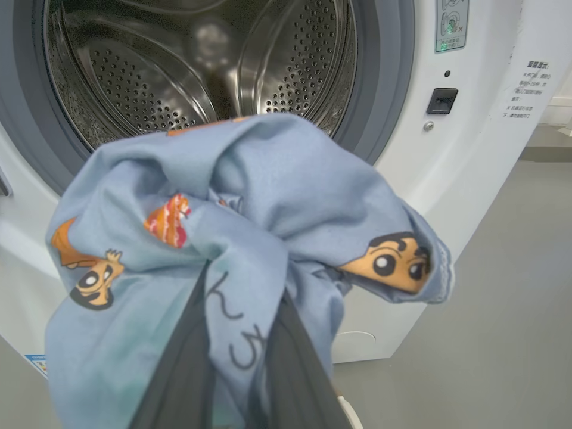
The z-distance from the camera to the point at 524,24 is 20.4 cm.
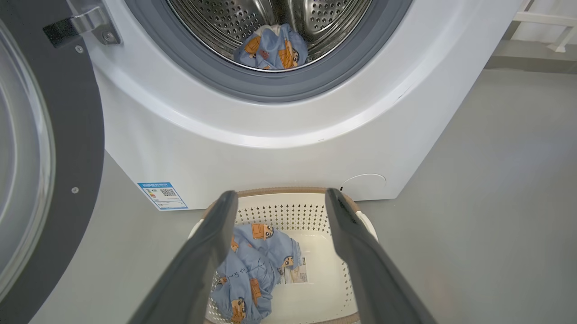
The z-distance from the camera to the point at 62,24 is 18.2 cm.
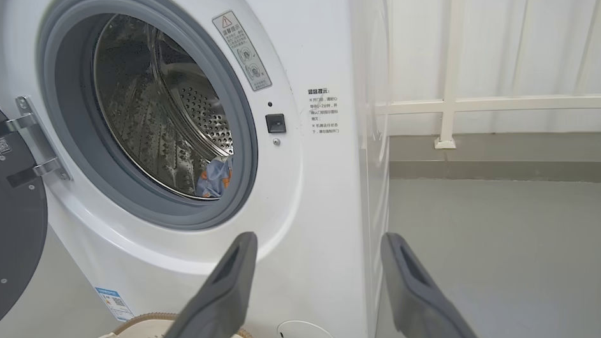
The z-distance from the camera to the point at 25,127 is 44.0 cm.
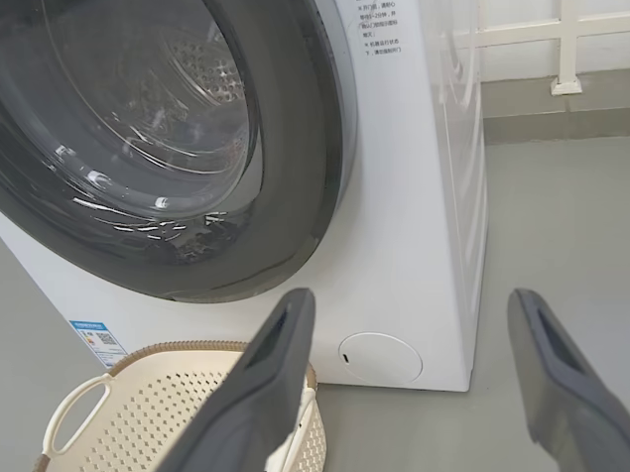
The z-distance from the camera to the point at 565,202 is 86.4 cm.
